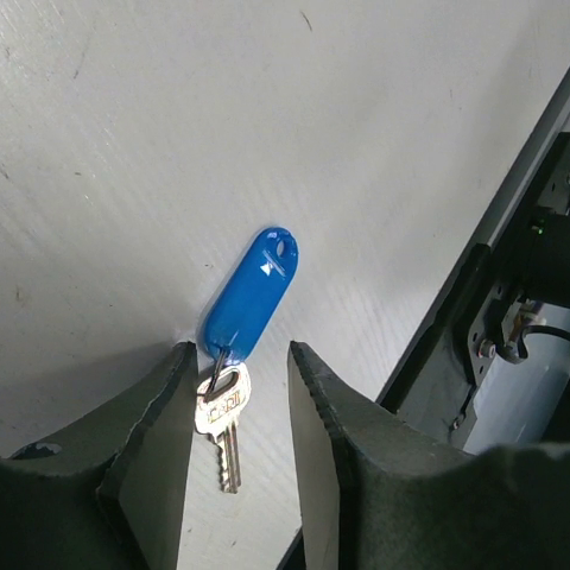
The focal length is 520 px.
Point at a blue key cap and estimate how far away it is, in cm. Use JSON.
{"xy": [252, 293], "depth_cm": 16.5}
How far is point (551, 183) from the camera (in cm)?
35.7
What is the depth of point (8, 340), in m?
0.12
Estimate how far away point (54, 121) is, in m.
0.12
